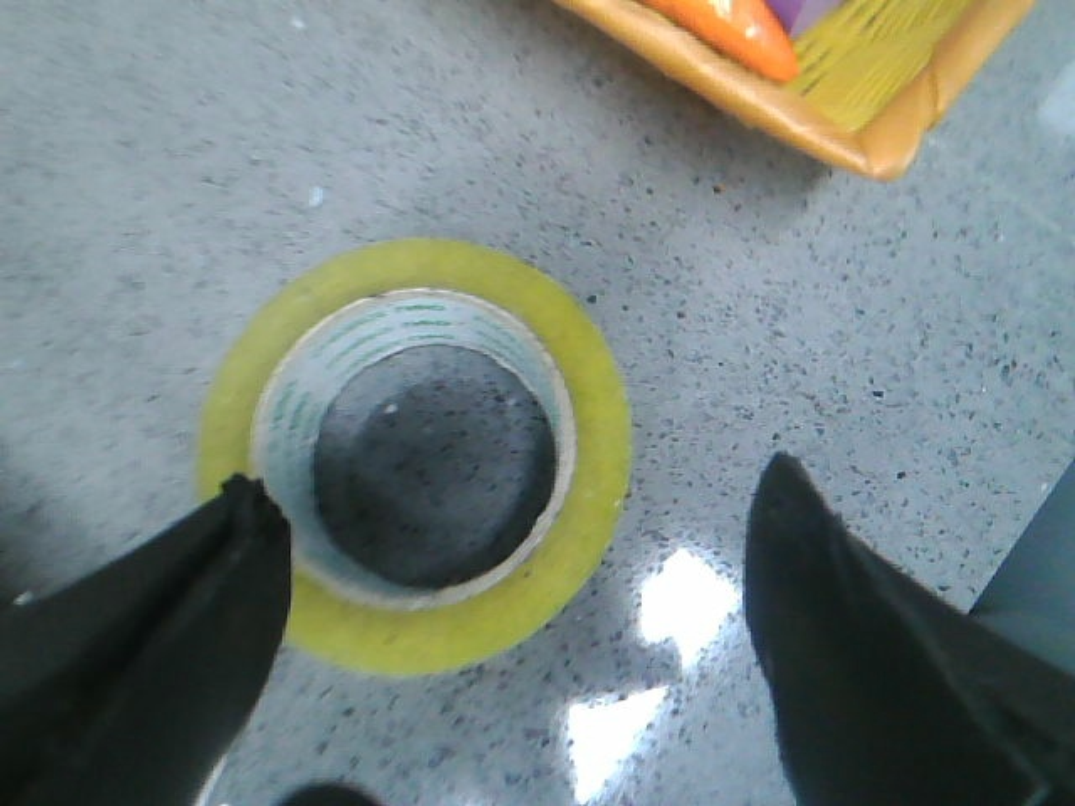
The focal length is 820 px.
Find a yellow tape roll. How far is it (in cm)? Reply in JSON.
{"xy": [378, 301], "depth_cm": 22.4}
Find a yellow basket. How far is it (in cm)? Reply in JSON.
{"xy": [886, 66], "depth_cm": 23.7}
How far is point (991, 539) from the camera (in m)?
0.252
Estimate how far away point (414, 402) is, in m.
0.263
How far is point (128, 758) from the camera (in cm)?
7.2
